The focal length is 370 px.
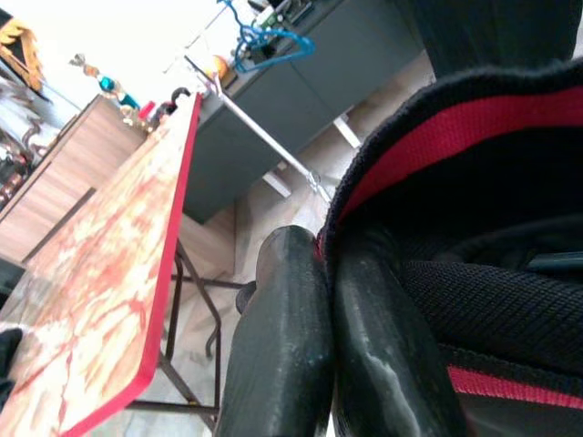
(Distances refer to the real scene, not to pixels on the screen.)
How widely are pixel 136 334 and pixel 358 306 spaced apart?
1.387ft

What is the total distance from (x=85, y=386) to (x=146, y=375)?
0.352ft

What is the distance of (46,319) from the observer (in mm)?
683

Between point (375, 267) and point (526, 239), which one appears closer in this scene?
point (375, 267)

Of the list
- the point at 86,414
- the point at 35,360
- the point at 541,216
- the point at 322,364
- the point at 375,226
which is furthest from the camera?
the point at 35,360

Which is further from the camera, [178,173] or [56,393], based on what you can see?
[178,173]

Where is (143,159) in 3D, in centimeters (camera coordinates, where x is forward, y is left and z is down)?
(88.6, 36.9, -13.6)

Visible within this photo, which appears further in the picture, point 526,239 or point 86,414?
point 86,414

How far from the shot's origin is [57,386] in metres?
0.476

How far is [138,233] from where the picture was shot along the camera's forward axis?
0.608m

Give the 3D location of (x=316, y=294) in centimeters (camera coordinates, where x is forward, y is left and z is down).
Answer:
(6.3, -0.4, 1.4)

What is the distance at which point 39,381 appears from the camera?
0.527 m

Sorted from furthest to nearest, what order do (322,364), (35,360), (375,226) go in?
1. (35,360)
2. (375,226)
3. (322,364)

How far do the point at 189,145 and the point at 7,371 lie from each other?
0.535m

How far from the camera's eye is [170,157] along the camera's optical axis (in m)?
0.755

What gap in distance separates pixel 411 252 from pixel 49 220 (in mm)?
1458

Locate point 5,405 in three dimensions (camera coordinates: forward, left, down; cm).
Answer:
(56.5, 45.0, 29.5)

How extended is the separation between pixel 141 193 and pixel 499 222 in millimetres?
737

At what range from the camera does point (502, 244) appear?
11.0cm

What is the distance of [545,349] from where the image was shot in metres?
0.068

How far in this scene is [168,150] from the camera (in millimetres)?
802

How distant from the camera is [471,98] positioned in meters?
0.065
